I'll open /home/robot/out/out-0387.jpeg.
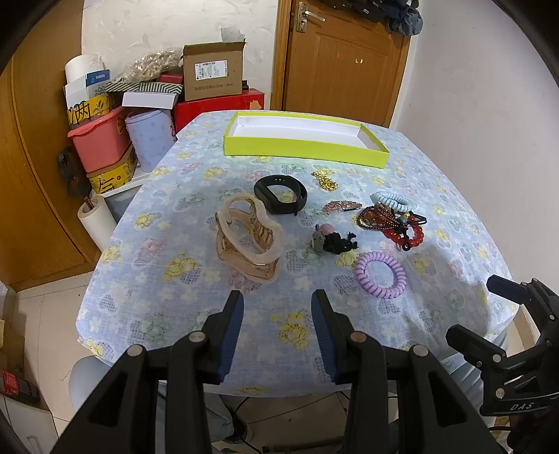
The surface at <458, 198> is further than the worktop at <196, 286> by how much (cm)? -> That's about 14.7 cm.
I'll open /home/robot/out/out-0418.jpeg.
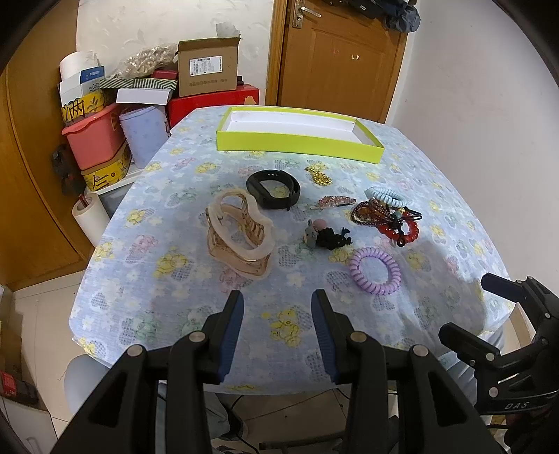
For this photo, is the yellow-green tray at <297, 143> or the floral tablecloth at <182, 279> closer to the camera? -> I'd say the floral tablecloth.
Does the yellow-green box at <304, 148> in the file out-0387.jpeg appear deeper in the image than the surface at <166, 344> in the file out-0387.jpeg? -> Yes.
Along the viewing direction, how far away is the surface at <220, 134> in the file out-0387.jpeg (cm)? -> Its depth is about 37.9 cm.
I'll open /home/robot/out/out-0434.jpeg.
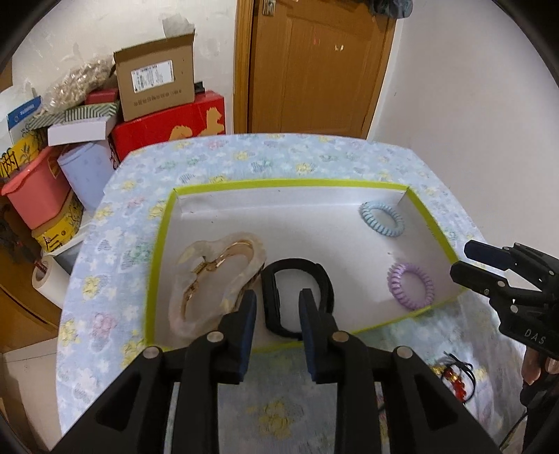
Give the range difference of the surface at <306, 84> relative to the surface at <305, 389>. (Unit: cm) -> By about 67.9 cm.
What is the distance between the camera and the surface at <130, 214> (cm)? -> I'd say 20.9 cm.
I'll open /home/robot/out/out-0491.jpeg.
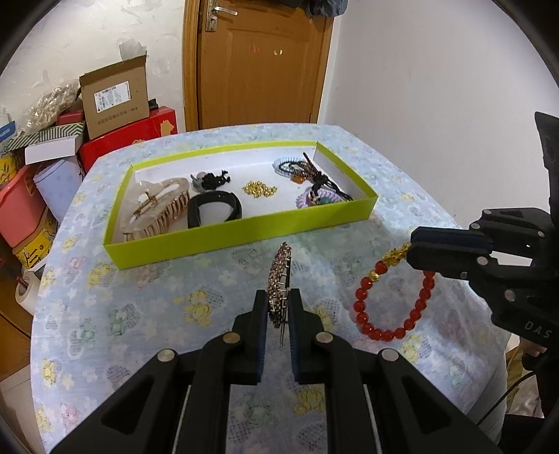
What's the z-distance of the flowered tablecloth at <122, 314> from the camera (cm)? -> Approximately 13.3 cm.
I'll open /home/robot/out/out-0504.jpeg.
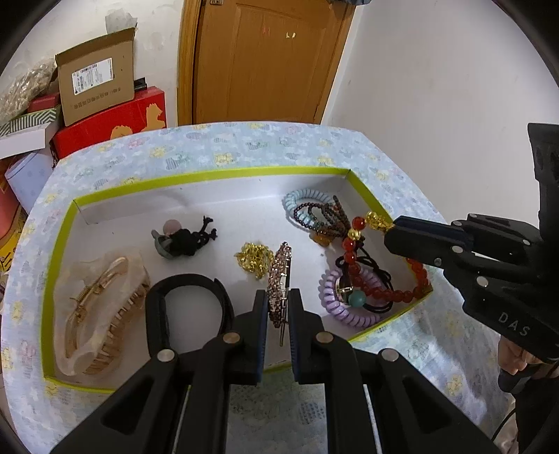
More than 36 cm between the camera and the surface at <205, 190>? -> No.
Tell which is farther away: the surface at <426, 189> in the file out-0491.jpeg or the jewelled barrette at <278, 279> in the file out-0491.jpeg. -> The surface at <426, 189> in the file out-0491.jpeg is the farther one.
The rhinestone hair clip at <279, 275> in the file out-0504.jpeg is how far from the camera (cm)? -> 12.3 cm from the camera.
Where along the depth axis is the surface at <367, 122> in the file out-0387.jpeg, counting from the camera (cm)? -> About 120.6 cm from the camera.
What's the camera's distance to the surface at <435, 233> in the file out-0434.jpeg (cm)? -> Close to 19.6 cm.
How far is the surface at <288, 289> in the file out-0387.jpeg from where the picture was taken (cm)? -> That's 17.4 cm.
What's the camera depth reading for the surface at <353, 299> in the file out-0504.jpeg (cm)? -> Roughly 14.1 cm from the viewpoint.
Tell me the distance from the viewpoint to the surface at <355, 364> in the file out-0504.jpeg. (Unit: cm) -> It's 6.2 cm away.
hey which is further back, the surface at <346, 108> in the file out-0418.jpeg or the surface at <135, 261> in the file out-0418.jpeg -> Looks like the surface at <346, 108> in the file out-0418.jpeg.
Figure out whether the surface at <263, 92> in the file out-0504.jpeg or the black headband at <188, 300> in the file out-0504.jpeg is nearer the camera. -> The black headband at <188, 300> in the file out-0504.jpeg, it seems.
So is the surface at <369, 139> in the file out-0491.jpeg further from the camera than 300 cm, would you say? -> No.
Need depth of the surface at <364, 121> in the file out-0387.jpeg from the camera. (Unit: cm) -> Roughly 119.3 cm from the viewpoint.
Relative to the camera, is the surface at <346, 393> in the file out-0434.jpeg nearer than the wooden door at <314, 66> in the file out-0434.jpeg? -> Yes.
